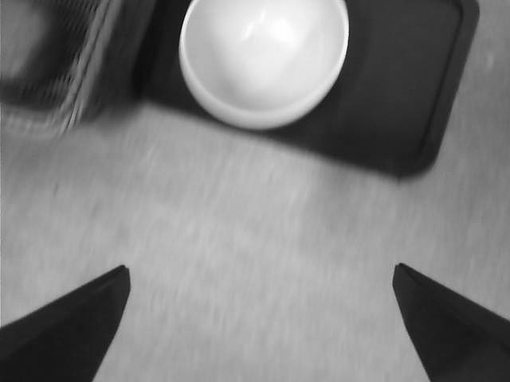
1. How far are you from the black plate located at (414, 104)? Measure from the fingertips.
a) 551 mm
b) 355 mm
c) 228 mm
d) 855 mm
c) 228 mm
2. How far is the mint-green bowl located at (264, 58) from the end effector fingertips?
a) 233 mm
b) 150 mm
a) 233 mm
